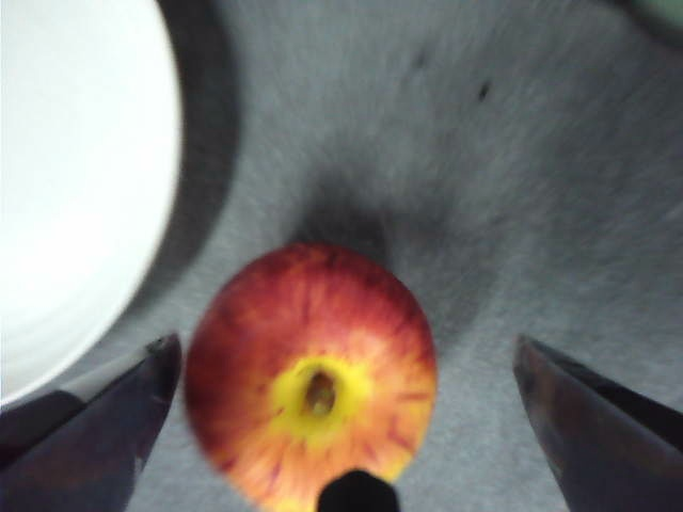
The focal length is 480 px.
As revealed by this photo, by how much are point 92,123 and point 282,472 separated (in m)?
0.132

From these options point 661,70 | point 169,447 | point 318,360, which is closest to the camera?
point 318,360

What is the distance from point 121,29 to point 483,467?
0.650 ft

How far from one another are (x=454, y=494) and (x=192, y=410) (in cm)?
11.6

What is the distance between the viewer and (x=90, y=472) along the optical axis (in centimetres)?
9.1

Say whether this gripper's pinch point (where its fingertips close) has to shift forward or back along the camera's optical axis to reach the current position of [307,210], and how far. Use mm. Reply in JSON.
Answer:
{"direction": "forward", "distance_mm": 42}

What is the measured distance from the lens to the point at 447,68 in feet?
0.555

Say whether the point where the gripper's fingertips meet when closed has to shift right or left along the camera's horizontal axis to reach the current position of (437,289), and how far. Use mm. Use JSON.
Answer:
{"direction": "right", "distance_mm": 32}

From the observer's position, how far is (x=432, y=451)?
0.184 m

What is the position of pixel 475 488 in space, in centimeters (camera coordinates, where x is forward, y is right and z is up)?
(18.4, 4.8, -8.9)

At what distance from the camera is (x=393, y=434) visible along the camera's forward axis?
0.119 m

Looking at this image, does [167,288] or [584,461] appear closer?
[584,461]

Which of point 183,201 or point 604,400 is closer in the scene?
point 604,400

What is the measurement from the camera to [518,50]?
168mm

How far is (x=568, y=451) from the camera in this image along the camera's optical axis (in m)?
0.108

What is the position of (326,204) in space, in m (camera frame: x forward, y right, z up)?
(0.175, -0.009, 0.018)

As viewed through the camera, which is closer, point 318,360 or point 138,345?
point 318,360

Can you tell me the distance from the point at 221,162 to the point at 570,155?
12.4cm

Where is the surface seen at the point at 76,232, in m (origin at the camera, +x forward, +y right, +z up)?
(0.172, -0.097, 0.008)

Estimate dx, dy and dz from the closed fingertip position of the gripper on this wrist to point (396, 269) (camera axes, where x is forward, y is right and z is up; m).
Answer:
(0.043, 0.017, 0.020)

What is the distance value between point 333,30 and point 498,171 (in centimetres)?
7.7

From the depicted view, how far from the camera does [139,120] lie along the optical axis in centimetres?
15.7

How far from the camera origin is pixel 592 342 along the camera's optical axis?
17.7cm

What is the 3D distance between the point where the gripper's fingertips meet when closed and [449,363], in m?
0.061

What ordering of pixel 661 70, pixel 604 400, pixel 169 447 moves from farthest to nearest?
pixel 169 447 > pixel 661 70 > pixel 604 400

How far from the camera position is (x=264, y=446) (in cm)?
11.6

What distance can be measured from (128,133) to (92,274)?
51 mm
